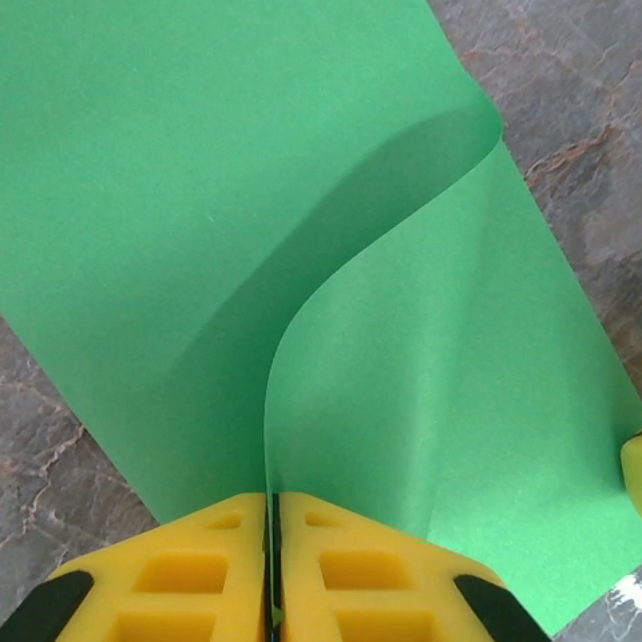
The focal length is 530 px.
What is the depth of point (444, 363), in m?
0.101
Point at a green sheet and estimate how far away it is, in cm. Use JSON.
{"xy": [201, 197], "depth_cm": 9.1}
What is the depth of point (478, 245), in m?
0.102
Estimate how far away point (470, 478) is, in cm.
10.6
